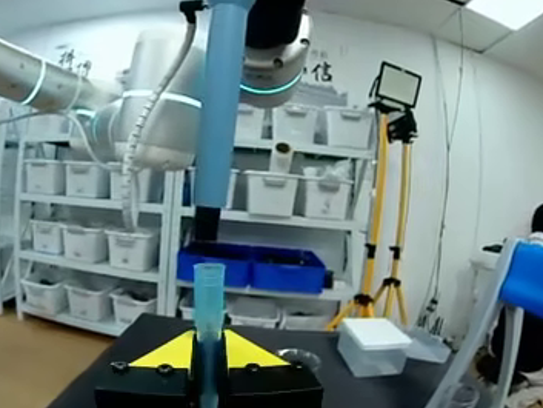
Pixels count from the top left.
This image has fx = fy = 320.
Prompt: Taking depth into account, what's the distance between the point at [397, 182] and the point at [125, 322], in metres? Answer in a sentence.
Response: A string stretched from the point at [397, 182] to the point at [125, 322] would measure 2.173 metres.

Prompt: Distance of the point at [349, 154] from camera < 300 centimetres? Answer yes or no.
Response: yes

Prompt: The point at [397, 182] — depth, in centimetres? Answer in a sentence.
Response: The point at [397, 182] sits 235.5 centimetres from the camera.

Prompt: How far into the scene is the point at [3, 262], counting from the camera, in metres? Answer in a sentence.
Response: The distance between the lens and the point at [3, 262] is 1.972 metres.

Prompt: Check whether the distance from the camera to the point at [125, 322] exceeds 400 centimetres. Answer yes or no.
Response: no

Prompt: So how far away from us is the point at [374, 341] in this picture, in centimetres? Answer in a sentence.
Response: The point at [374, 341] sits 50.8 centimetres from the camera.

